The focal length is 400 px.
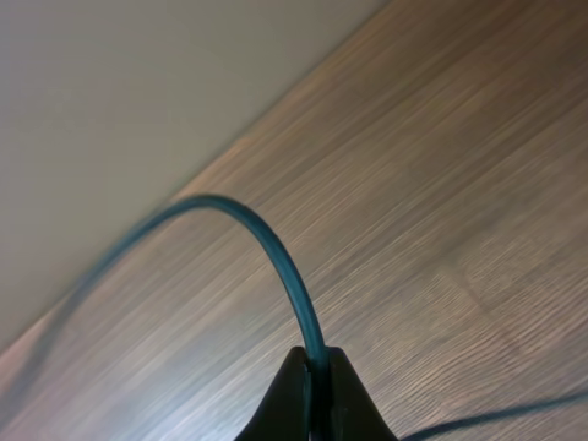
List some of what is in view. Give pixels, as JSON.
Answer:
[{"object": "thin dark cable", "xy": [281, 265]}]

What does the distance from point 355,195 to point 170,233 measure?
0.241 metres

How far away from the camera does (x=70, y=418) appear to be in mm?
476

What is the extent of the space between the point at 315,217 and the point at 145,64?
224mm

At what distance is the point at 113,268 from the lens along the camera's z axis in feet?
1.737

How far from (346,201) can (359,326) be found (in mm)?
127

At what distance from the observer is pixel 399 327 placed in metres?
0.344

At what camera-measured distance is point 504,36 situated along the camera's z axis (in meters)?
0.392

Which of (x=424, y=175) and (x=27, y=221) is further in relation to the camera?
(x=27, y=221)

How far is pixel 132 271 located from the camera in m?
0.512

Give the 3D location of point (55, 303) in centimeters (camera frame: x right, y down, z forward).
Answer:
(-32.1, 11.2, 55.6)

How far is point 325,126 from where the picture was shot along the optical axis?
454 mm

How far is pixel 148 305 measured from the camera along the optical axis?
0.482 meters

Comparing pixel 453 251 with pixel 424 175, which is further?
pixel 424 175

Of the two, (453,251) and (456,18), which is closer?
(453,251)

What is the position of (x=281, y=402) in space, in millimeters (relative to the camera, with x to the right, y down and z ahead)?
(-2, 30, 66)

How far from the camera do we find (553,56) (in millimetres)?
362

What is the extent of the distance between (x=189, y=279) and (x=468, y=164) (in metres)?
0.326
